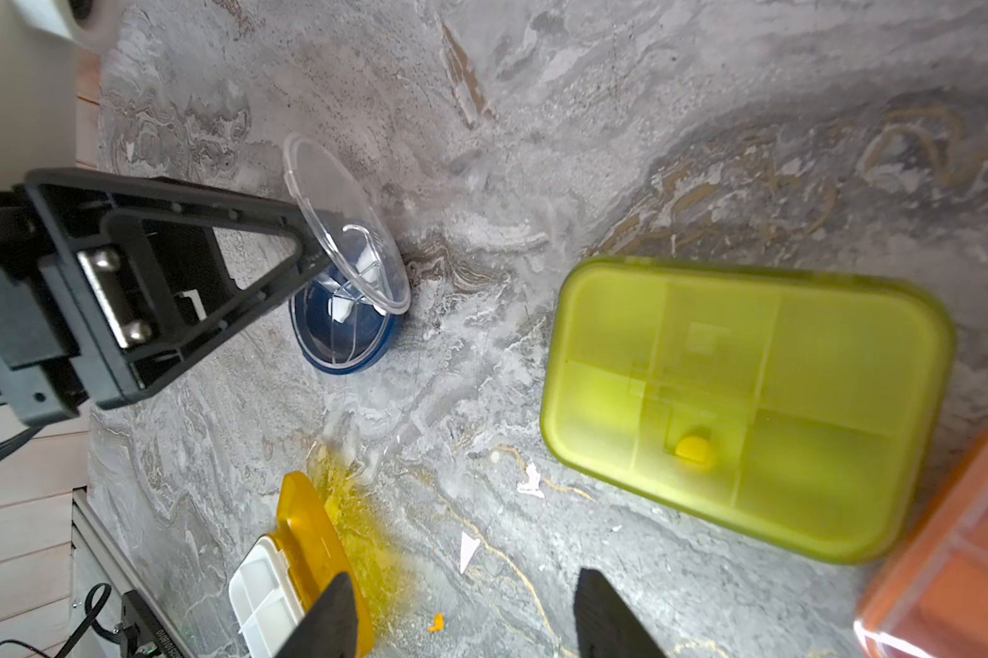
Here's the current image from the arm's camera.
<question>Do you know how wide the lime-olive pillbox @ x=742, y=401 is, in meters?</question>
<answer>That'd be about 0.069 m.</answer>
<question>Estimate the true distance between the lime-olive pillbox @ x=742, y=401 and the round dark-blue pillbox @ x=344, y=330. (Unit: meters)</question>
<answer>It comes to 0.177 m.</answer>
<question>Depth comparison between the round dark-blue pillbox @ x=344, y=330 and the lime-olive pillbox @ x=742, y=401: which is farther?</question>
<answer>The round dark-blue pillbox.</answer>
